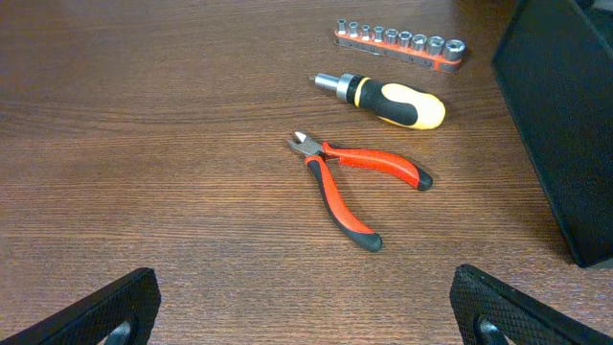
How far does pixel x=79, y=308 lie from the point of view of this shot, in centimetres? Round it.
~7 cm
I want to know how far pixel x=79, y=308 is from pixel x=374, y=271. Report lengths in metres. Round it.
~0.16 m
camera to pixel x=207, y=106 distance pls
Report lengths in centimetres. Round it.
~29 cm
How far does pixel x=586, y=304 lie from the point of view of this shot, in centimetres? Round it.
~17 cm
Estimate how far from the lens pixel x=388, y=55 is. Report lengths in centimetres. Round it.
~29 cm
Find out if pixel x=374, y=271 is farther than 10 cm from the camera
Yep
